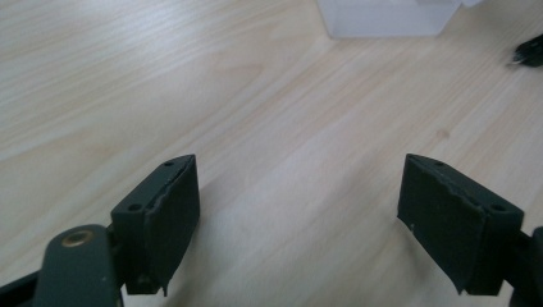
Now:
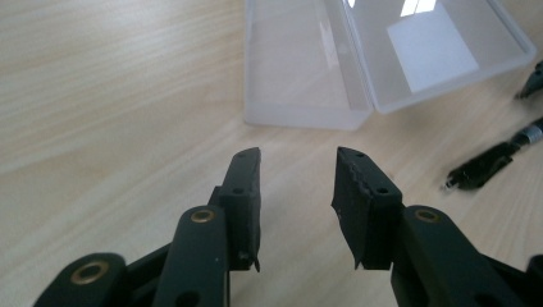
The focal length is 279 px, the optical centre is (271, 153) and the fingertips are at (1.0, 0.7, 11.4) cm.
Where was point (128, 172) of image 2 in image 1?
[138, 148]
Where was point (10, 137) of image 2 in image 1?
[12, 121]
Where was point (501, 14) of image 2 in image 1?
out of view
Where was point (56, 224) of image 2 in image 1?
[61, 210]
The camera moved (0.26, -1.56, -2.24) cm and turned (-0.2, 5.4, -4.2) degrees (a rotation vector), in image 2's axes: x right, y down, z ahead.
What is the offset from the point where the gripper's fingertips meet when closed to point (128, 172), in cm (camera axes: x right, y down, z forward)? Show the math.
In image 1: (138, 148)
Lens distortion: small
With the camera's turn undone = (138, 148) rotated by (0.2, -5.4, 4.2) degrees = (105, 136)
Shift in y = 136 - 172 = -36 px
Pixels from centre = 136 - 153 = -17 px
Depth = (focal length * move down - pixels from centre * move ahead) / shift = (279 * (-1.56) - (-17) * (-2.24)) / (-36) = (-435.24 - 38.08) / (-36) = -473.32 / (-36) = 13.1 cm
Right of the camera = (x - centre x) * depth / focal length = (128 - 271) * 13.1 / 279 = -6.7 cm
Down from the camera = (y - centre y) * depth / focal length = (172 - 153) * 13.1 / 279 = 0.9 cm
Offset = (right, down, depth) - fingertips = (-6.7, 0.9, 13.1) - (1.0, 0.7, 11.4) = (-7.7, 0.2, 1.7) cm
Would the fingertips close on that exact spot? no
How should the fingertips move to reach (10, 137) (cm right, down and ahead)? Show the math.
In image 1: (12, 121)
Lens distortion: small
With the camera's turn undone = (12, 121) rotated by (0.2, -5.4, 4.2) degrees = (-38, 95)
Shift in x = -38 - 10 = -48 px
Pixels from centre = -38 - 271 = -309 px
Depth = (focal length * move right - pixels from centre * move ahead) / shift = (279 * 0.26 - (-309) * (-2.24)) / (-48) = (72.54 - 692.16) / (-48) = -619.62 / (-48) = 12.9 cm
Right of the camera = (x - centre x) * depth / focal length = (10 - 271) * 12.9 / 279 = -12.1 cm
Down from the camera = (y - centre y) * depth / focal length = (137 - 153) * 12.9 / 279 = -0.7 cm
Offset = (right, down, depth) - fingertips = (-12.1, -0.7, 12.9) - (1.0, 0.7, 11.4) = (-13.1, -1.4, 1.5) cm
Would the fingertips close on that exact spot? no
